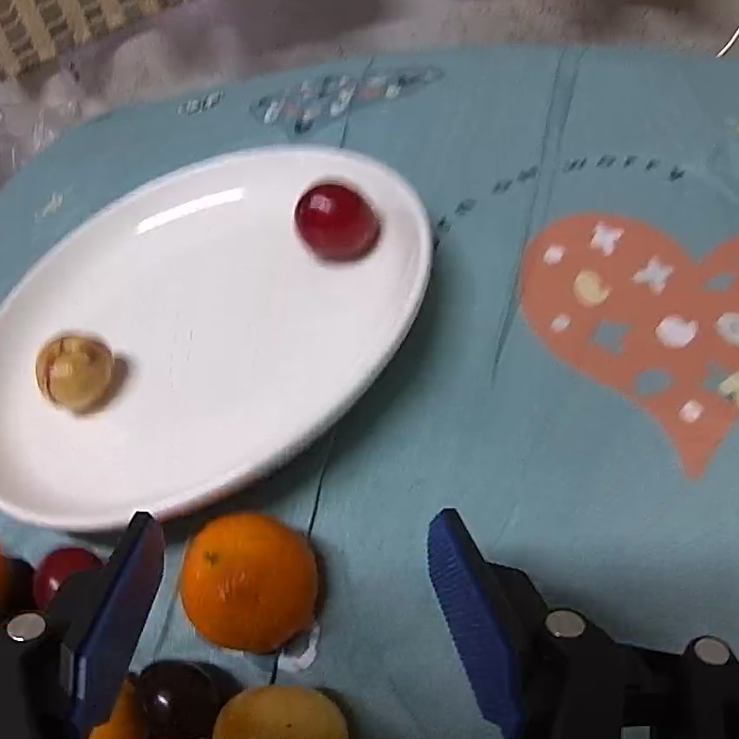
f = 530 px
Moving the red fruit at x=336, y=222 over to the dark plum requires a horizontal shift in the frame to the left.
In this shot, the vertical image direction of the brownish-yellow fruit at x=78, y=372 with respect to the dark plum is up.
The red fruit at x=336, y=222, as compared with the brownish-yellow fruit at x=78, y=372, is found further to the right in the image.
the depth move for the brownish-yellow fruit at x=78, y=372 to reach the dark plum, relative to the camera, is closer
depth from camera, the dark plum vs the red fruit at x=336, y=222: closer
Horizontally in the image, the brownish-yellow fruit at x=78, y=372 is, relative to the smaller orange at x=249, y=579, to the left.
